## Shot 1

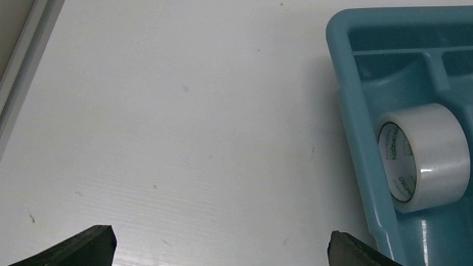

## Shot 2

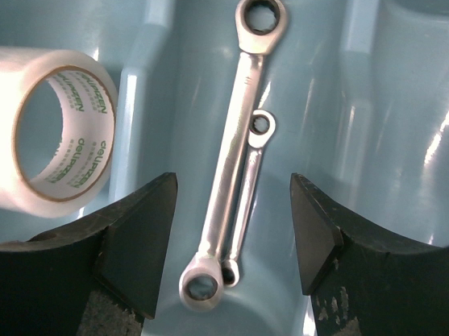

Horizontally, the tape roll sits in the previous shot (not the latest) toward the right.
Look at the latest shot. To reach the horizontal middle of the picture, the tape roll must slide right.
